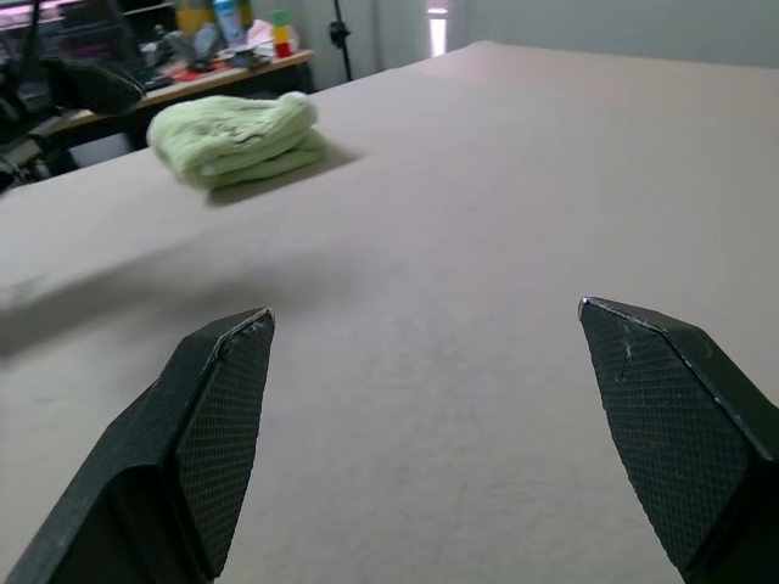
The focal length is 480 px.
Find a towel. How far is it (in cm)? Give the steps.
Location: (220, 140)
Opposite edges: (156, 153), (314, 122)
Size in pixels = sqrt((314 - 156)**2 + (153 - 122)**2) = 161 px
True size ~ 15.9 cm
Distance = focal length * true size / size in pixels = 480 * 15.9 / 161 = 47.4 cm
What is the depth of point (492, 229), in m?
0.324
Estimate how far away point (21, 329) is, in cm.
31.3
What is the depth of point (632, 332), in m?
0.084
